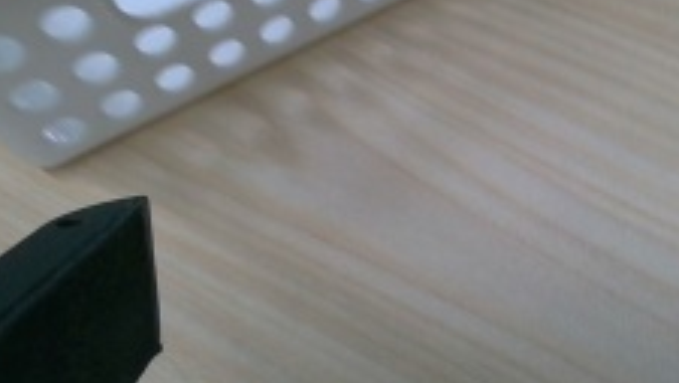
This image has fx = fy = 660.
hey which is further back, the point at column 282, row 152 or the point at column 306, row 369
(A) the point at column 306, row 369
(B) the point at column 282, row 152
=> (B) the point at column 282, row 152
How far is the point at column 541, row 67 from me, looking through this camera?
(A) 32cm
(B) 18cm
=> (B) 18cm
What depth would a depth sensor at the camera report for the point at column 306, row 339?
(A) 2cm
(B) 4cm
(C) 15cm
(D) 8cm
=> (C) 15cm
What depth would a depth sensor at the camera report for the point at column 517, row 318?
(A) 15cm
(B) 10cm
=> (A) 15cm
